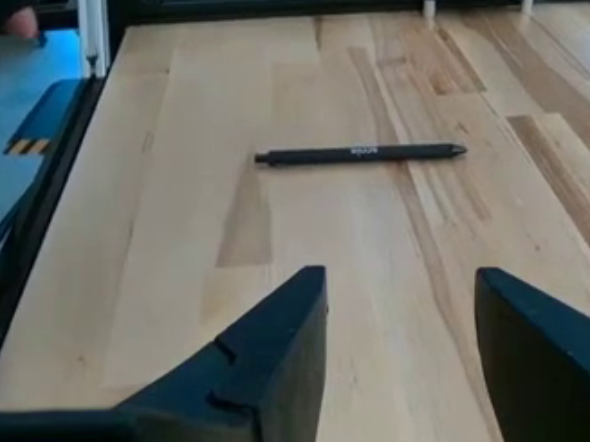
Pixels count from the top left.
How far forward must the end effector still travel before its fingertips draw even with the black pen at (401, 152) in cm?

29.3

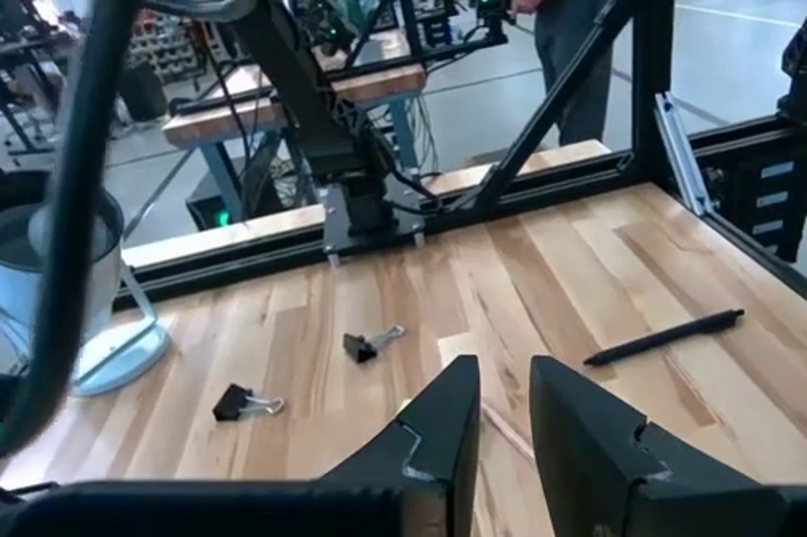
How far forward must the end effector still travel before its fingertips draw even with the black pen at (721, 320) in cm?

30.2

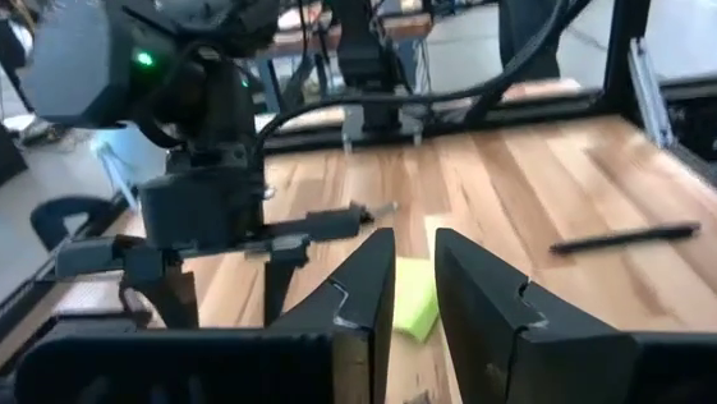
How far forward must the end effector still travel before its fingertips draw even with the black pen at (670, 232) in cm?

25.2

